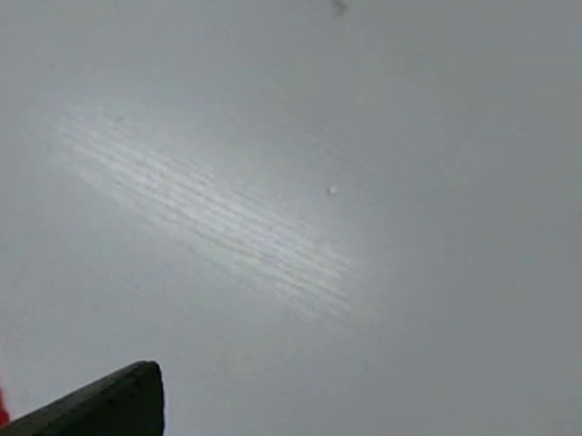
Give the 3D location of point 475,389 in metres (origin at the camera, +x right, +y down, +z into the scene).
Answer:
(0.108, 0.101, 0.418)

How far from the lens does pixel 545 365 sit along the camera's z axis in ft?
1.35

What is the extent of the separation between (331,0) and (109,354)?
10.10 inches

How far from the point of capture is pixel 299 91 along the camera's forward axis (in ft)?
1.54

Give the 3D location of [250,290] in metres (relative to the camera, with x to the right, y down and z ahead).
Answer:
(-0.024, 0.044, 0.452)

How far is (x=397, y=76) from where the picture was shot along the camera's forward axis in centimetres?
45.9

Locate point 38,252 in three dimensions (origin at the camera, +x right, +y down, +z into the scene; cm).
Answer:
(-15.4, 2.3, 48.0)

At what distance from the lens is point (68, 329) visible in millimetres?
468

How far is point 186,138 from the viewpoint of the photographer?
0.48m

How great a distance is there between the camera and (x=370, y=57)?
464 millimetres

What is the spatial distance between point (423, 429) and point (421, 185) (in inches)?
5.75

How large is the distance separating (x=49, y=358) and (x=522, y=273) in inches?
11.47

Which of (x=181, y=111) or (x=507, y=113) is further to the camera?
(x=181, y=111)

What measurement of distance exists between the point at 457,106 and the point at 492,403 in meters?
0.18

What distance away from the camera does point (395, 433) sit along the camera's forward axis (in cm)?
42.2

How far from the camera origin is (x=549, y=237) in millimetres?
425

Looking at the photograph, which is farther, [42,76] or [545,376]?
[42,76]

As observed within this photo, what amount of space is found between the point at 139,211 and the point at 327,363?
149 millimetres

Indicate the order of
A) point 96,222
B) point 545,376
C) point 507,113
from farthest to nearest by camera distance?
point 96,222, point 507,113, point 545,376

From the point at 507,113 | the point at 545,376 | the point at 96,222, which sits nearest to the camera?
the point at 545,376

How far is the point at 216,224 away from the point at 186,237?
2.0cm

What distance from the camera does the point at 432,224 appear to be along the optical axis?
1.441ft

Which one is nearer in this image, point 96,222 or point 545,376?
point 545,376
